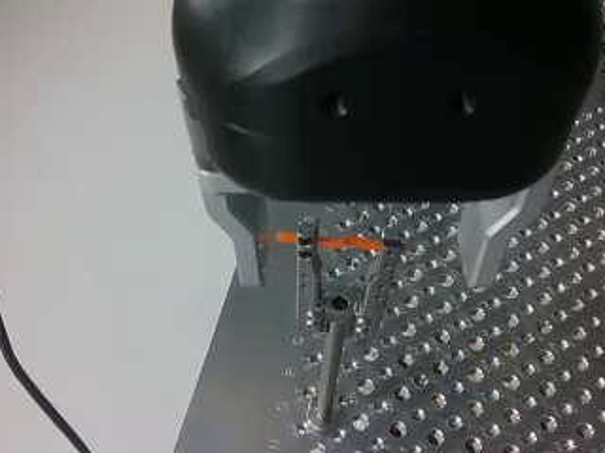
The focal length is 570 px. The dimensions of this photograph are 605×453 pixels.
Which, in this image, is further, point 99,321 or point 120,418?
point 99,321

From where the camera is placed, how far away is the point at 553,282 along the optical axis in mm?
359

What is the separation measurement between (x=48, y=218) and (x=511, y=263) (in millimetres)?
312

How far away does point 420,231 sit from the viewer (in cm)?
38.4

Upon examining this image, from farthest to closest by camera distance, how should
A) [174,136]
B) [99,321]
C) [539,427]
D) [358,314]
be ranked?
[174,136] > [99,321] > [539,427] > [358,314]

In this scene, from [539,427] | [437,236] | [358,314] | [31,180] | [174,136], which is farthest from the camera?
[174,136]

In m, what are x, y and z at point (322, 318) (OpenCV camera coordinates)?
(0.007, 0.034, 0.213)

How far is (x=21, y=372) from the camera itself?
0.925 ft

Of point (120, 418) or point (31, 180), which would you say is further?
point (31, 180)

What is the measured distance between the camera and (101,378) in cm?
32.7

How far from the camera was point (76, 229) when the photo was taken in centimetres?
39.5

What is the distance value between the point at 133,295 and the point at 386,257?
0.747 feet

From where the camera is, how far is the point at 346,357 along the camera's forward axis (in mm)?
328

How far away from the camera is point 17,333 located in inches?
13.58

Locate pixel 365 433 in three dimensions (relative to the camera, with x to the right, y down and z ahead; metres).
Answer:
(0.034, 0.110, 0.301)

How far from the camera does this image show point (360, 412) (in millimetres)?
308

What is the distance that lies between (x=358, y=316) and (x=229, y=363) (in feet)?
0.44

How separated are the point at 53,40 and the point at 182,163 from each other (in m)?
0.21

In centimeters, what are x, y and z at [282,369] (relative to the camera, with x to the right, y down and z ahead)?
(-1.1, 8.1, 32.3)

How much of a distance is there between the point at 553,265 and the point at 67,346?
0.30m

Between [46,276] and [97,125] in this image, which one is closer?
[46,276]

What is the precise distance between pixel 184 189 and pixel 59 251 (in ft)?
0.30

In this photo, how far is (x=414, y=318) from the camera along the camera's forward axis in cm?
34.3
